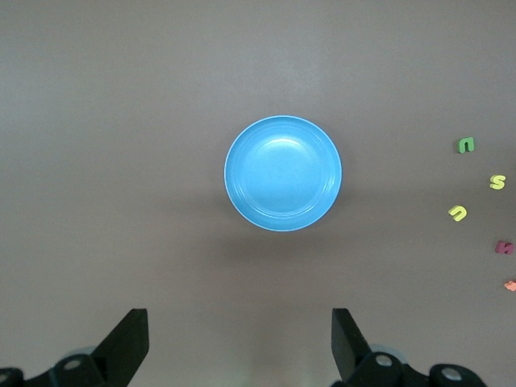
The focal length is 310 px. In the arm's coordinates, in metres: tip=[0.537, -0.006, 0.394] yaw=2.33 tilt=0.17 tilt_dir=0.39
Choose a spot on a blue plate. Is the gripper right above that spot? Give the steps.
Blue plate: pixel (281, 174)
Where the gripper would land: (267, 178)
Gap right in the image ~ 0.024 m
Gap up in the image ~ 0.006 m
Image right, in the arm's axes = (cos(yaw), sin(yaw)) = (cos(2.33), sin(2.33)) = (-0.688, 0.725)
Image up, in the arm's axes = (-sin(yaw), cos(yaw)) = (-0.725, -0.688)
Move = gap right * image right + gap up * image up = 0.024 * (-0.688, 0.725) + 0.006 * (-0.725, -0.688) = (-0.021, 0.013) m
Target = tip + move = (0.537, -0.006) + (-0.021, 0.013) = (0.516, 0.007) m
Distance to move = sqrt((-0.021)**2 + 0.013**2) = 0.025 m
Lined up (within 0.02 m)? 0.025 >= 0.02, so no
